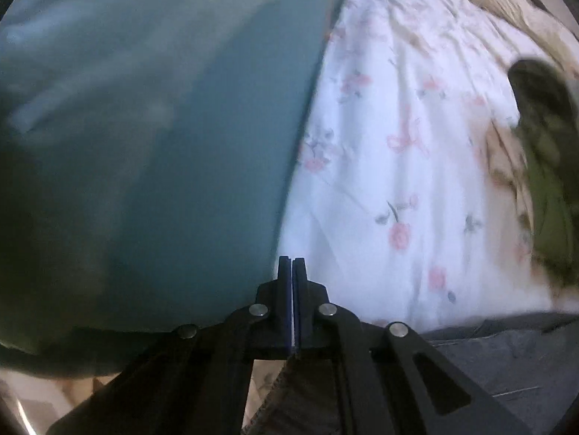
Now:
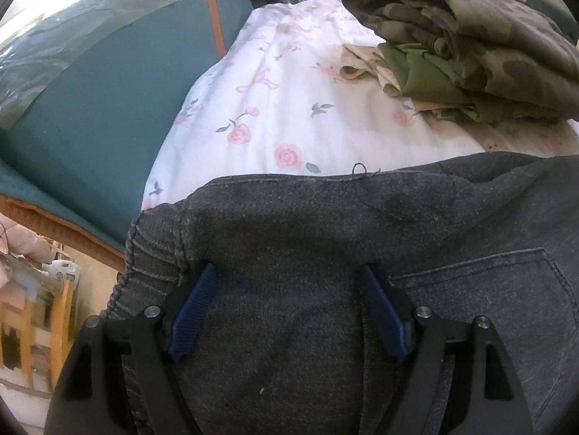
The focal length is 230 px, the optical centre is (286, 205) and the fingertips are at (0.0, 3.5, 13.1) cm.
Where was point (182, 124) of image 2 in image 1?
[319, 174]
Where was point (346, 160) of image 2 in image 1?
[475, 294]
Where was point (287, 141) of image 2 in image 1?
[441, 262]
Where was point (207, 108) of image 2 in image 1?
[357, 167]
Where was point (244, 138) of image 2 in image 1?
[407, 247]
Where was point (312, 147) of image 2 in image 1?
[458, 276]
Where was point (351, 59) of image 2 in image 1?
[501, 154]
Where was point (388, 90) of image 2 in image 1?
[522, 220]
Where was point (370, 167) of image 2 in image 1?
[486, 304]
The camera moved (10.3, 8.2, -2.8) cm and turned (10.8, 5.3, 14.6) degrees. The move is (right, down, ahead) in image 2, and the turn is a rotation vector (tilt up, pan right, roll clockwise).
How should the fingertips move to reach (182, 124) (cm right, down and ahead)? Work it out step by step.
In image 1: (319, 174)
Lens distortion: too large to triangulate
Depth ≈ 18.9 cm
Right of the camera ≈ -9.8 cm
Down from the camera ≈ -7.6 cm
Offset = (right, down, depth) - fingertips = (-9.8, -7.6, 18.9) - (0.0, 3.5, 13.1) = (-9.8, -11.1, 5.8) cm
Between the fingers? no
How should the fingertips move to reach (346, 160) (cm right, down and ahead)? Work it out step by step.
In image 1: (475, 294)
Lens distortion: too large to triangulate
Depth ≈ 14.8 cm
Right of the camera ≈ 4.0 cm
Down from the camera ≈ -3.0 cm
Offset = (right, down, depth) - fingertips = (4.0, -3.0, 14.8) - (0.0, 3.5, 13.1) = (4.0, -6.5, 1.7) cm
Between the fingers? no
